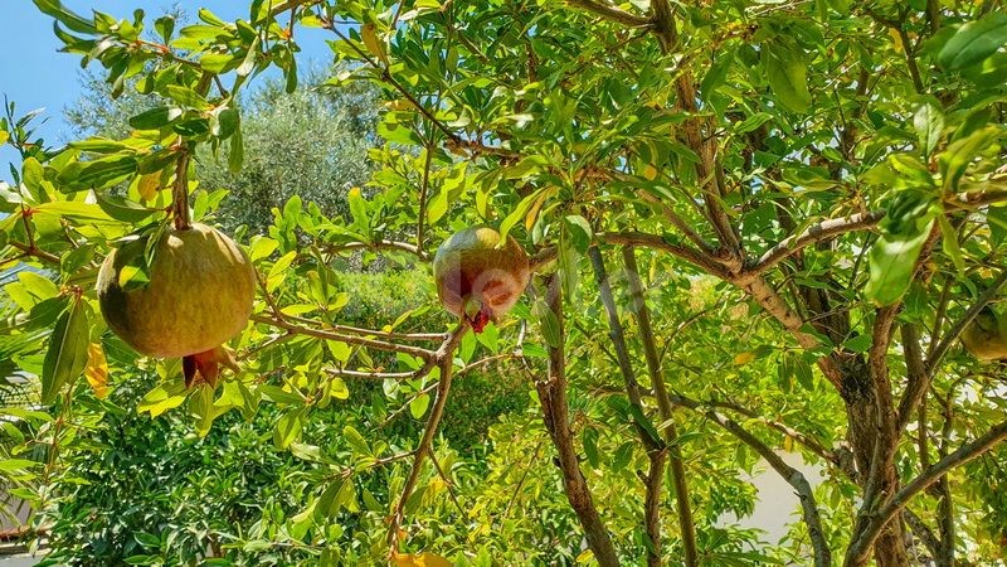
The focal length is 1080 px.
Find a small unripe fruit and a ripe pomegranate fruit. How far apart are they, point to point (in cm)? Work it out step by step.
Small unripe fruit: at (480, 275), depth ≈ 75.8 cm
Ripe pomegranate fruit: at (181, 297), depth ≈ 60.2 cm
Gap across the image ≈ 16.3 cm
Depth gap = 75.8 - 60.2 = 15.6 cm
Distance = √(gap across the image² + depth gap²) = √(16.3² + 15.6²) = 22.6 cm
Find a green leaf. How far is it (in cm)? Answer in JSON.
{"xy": [66, 352], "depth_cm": 60.3}
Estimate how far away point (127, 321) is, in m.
0.60
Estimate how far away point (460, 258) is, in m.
0.77
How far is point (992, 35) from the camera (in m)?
0.51
